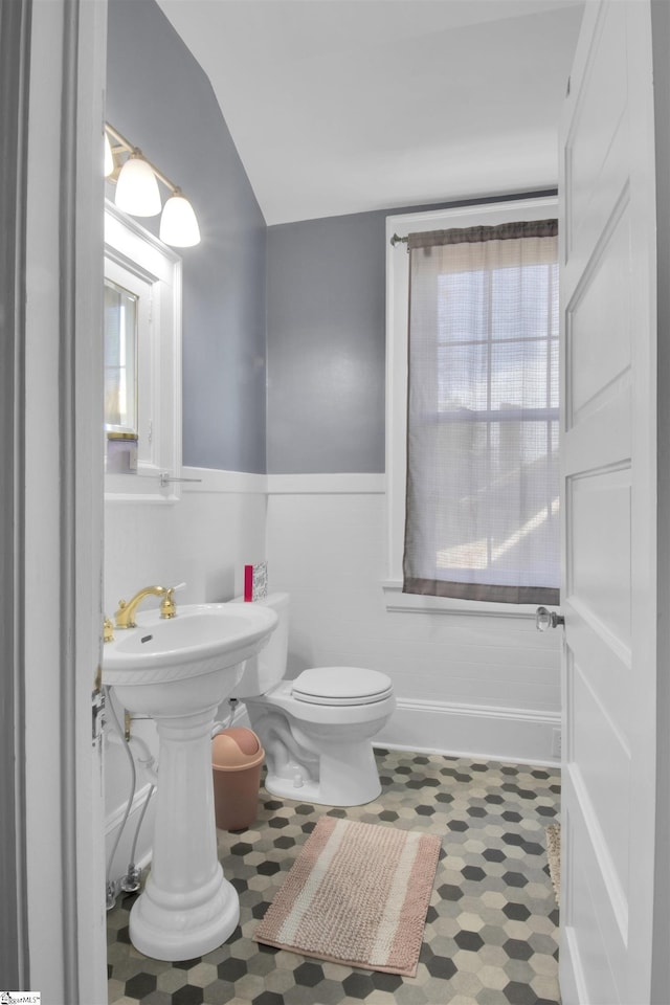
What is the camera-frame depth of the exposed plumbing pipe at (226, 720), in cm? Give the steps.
Edges: (237, 700), (213, 738)
Actual size across the line of sight ≈ 17.7 cm
Size in pixels = √((237 − 213)² + (738 − 700)²) = 45 px
Focal length ≈ 620 px
Distance from the camera = focal length × actual size / size in pixels = 620 × 17.7 / 45 = 243.9 cm
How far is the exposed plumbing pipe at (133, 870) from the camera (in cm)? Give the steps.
Edges: (155, 786), (126, 896)
Actual size across the line of sight ≈ 33.1 cm
Size in pixels = √((155 − 126)² + (896 − 786)²) = 114 px
Distance from the camera = focal length × actual size / size in pixels = 620 × 33.1 / 114 = 180.0 cm
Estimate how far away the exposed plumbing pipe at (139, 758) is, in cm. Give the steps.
Edges: (107, 733), (157, 783)
Actual size across the line of sight ≈ 21.1 cm
Size in pixels = √((157 − 107)² + (783 − 733)²) = 71 px
Distance from the camera = focal length × actual size / size in pixels = 620 × 21.1 / 71 = 184.3 cm
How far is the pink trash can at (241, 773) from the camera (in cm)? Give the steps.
Edges: (238, 727), (238, 831)
Actual size across the line of sight ≈ 36.2 cm
Size in pixels = 831 − 727 = 104 px
Distance from the camera = focal length × actual size / size in pixels = 620 × 36.2 / 104 = 215.8 cm
